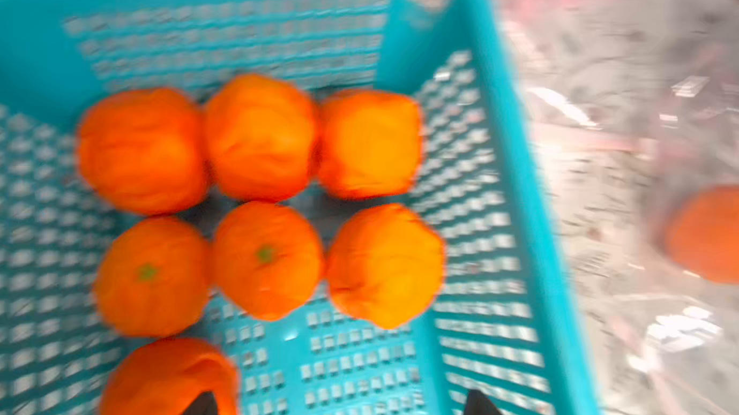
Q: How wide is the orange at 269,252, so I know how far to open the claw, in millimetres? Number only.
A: 63
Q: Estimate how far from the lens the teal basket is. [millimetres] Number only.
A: 196
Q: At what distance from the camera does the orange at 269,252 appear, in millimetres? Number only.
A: 198
